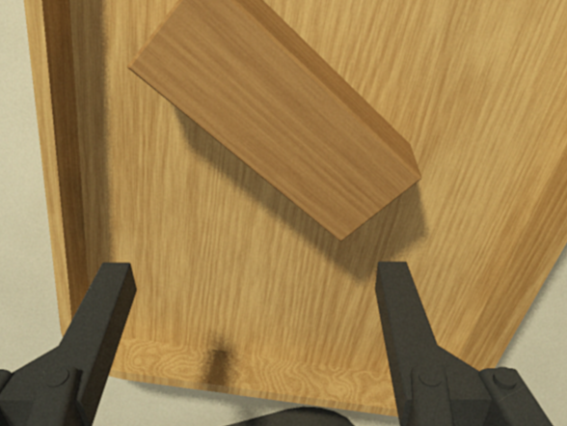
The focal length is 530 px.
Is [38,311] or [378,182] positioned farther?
[38,311]

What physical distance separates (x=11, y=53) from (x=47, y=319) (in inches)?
4.34

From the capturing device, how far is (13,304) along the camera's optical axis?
214 millimetres

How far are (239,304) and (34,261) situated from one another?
0.079 meters

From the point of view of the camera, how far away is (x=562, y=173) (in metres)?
0.162

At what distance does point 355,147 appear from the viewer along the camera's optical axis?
14.1 cm

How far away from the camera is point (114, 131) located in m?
0.166

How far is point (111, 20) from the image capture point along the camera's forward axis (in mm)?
148

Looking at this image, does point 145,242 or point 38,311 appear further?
point 38,311

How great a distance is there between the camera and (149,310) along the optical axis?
0.685ft

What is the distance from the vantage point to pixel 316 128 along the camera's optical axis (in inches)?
5.46

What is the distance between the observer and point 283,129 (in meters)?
0.139

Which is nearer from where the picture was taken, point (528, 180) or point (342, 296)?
point (528, 180)

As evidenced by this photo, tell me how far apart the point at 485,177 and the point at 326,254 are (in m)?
0.059

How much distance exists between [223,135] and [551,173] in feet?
0.342

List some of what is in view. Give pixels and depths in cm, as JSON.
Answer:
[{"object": "tray", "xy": [256, 254], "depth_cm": 19.1}, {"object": "block", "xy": [277, 105], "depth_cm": 13.6}]

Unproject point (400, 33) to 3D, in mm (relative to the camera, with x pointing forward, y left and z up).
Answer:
(146, -32, 49)

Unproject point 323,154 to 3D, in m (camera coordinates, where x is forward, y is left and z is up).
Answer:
(0.143, -0.011, 0.016)
